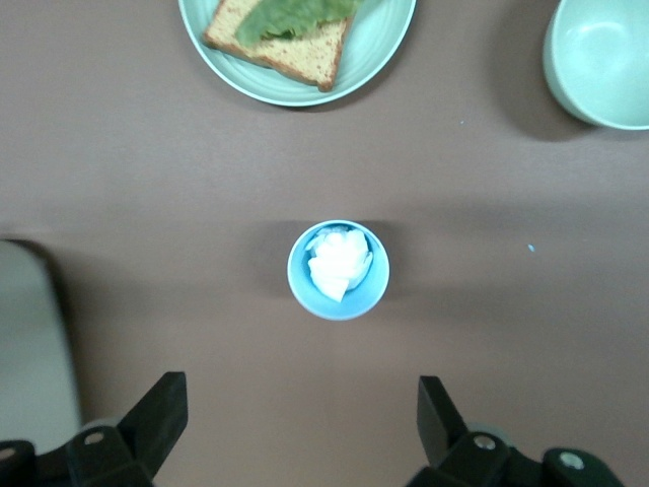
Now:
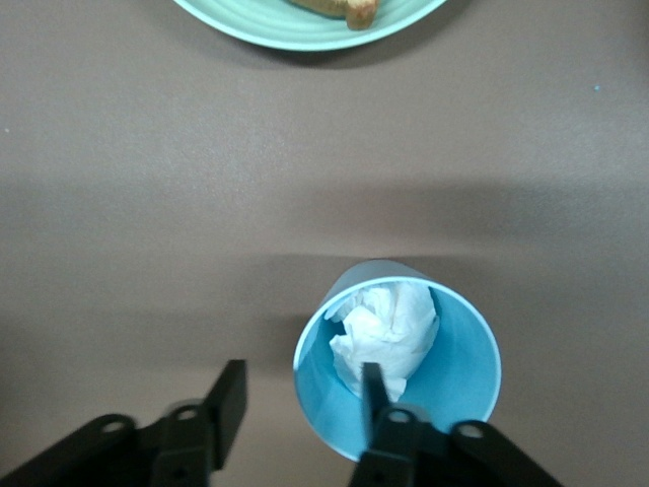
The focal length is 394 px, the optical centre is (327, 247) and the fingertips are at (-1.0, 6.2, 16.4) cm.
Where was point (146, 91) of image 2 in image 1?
[204, 126]
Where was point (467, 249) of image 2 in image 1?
[393, 215]
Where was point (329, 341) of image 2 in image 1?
[307, 261]
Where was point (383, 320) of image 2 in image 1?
[337, 249]
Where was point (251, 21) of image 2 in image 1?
[265, 87]
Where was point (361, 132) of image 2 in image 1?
[329, 148]
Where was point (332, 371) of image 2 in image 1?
[310, 281]
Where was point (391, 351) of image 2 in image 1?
[342, 269]
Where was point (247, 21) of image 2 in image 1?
[262, 87]
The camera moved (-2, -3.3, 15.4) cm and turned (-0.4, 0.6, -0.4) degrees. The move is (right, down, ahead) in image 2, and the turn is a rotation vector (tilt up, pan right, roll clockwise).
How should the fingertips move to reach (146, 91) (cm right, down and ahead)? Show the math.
In image 1: (204, 126)
Lens distortion: small
Corrected for the turn = (204, 126) rotated by (0.4, -0.6, 0.4) degrees = (200, 122)
Shift in x = 200 - 146 = 54 px
Pixels from centre = 200 - 327 = -127 px
Depth = (focal length * move right - pixels from centre * move ahead) / shift = (394 * (-2) - (-127) * 15.4) / 54 = (-788 - (-1955.8)) / 54 = 1167.8 / 54 = 21.6 cm
Right of the camera: about -10.1 cm
Down from the camera: about -8.7 cm
Offset = (right, down, depth) - fingertips = (-10.1, -8.7, 21.6) - (-1.0, 6.2, 16.4) = (-9.1, -14.9, 5.2) cm
Would the fingertips close on that exact spot? no
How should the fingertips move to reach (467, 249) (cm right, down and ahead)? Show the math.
In image 1: (393, 215)
Lens distortion: small
Corrected for the turn = (393, 215) rotated by (0.4, -0.6, 0.4) degrees = (389, 213)
Shift in x = 389 - 467 = -78 px
Pixels from centre = 389 - 327 = 62 px
Depth = (focal length * move right - pixels from centre * move ahead) / shift = (394 * (-2) - 62 * 15.4) / (-78) = (-788 - 954.8) / (-78) = -1742.8 / (-78) = 22.3 cm
Right of the camera = (x - centre x) * depth / focal length = (467 - 327) * 22.3 / 394 = 7.9 cm
Down from the camera = (y - centre y) * depth / focal length = (249 - 247) * 22.3 / 394 = 0.1 cm
Offset = (right, down, depth) - fingertips = (7.9, 0.1, 22.3) - (-1.0, 6.2, 16.4) = (8.9, -6.1, 5.9) cm
Would the fingertips close on that exact spot? no
